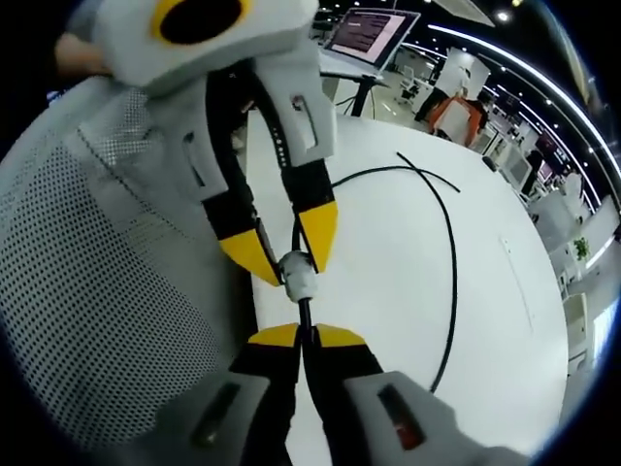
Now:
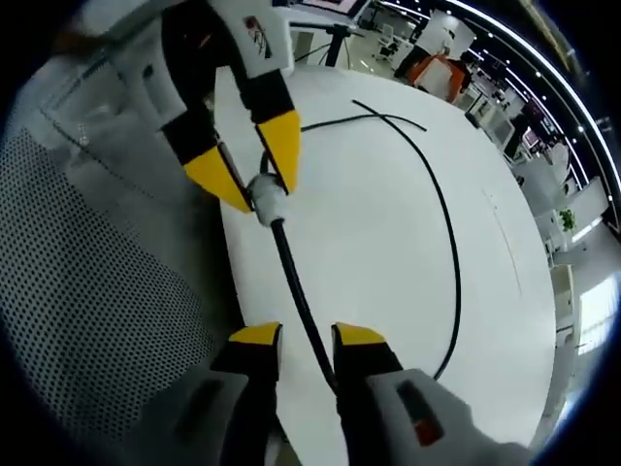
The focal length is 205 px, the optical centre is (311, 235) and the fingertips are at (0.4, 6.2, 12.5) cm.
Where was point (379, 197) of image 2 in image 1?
[399, 252]
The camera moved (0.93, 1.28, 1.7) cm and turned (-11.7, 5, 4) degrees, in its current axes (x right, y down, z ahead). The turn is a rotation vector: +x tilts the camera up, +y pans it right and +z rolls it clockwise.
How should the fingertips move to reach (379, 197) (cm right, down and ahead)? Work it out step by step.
In image 1: (399, 252)
Lens distortion: too large to triangulate
Estimated depth ~ 26.0 cm
Right of the camera ~ 9.1 cm
Down from the camera ~ -5.1 cm
From the fingertips = (right, down, depth) - fingertips = (9.1, -5.1, 26.0) - (0.4, 6.2, 12.5) = (8.7, -11.3, 13.5) cm
Between the fingers? no
